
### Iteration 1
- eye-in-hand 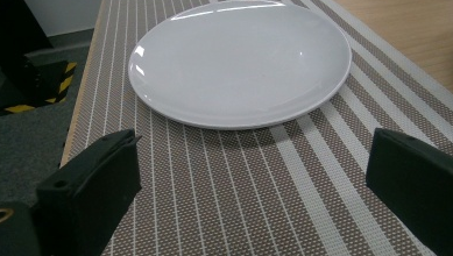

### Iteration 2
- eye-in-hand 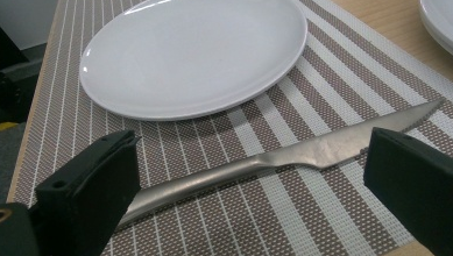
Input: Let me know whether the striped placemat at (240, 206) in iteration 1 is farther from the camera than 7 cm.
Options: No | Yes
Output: Yes
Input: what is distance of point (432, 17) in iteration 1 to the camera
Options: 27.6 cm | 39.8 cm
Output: 27.6 cm
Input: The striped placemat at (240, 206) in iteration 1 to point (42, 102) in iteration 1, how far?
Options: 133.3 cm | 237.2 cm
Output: 133.3 cm
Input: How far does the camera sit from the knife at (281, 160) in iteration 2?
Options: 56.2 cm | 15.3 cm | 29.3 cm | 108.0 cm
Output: 15.3 cm
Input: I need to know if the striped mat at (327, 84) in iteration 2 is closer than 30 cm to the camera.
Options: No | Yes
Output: Yes
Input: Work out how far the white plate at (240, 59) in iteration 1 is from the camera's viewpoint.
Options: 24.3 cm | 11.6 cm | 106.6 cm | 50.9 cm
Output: 24.3 cm
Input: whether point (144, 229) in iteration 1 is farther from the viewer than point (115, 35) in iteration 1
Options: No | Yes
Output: No
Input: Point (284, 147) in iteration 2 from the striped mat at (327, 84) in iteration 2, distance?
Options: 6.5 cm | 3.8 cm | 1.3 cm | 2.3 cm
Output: 6.5 cm
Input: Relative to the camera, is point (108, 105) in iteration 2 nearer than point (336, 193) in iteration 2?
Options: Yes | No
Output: No
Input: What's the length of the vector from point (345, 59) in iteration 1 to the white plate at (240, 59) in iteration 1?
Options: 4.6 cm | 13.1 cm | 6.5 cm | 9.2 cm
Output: 9.2 cm
